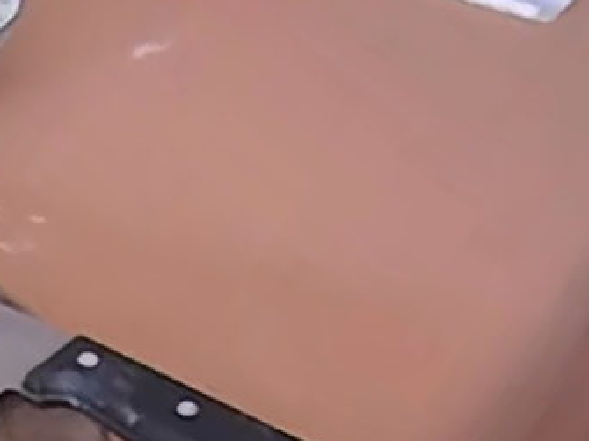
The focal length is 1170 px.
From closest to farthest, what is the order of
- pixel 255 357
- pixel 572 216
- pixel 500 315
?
pixel 572 216
pixel 500 315
pixel 255 357

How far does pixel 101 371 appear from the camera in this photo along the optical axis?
1.281 feet

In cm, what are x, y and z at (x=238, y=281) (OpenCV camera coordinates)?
(-4.7, 5.1, 96.9)

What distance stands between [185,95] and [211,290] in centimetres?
17.7

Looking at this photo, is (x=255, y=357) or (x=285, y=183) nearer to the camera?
(x=285, y=183)

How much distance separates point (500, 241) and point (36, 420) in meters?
0.506

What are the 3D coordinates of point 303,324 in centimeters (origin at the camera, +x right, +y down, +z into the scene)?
(0.7, 8.6, 96.9)

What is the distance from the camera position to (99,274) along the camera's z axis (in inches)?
39.29

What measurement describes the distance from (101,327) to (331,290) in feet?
0.705

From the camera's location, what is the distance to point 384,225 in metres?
0.871

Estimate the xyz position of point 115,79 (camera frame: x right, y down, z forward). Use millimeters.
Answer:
(-139, -109, 901)

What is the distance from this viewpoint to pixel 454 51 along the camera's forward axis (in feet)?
2.836

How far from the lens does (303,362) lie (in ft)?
3.278

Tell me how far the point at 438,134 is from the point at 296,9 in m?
0.143

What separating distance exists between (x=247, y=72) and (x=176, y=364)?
289 millimetres

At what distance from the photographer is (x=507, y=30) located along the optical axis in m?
0.844

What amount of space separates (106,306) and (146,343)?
0.048 m

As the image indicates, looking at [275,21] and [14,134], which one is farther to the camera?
[14,134]

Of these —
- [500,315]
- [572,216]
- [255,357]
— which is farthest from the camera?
[255,357]

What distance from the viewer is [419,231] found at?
860 millimetres

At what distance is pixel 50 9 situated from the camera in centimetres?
88.4

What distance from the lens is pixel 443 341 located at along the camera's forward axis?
929 mm

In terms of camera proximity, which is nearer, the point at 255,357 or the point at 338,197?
the point at 338,197
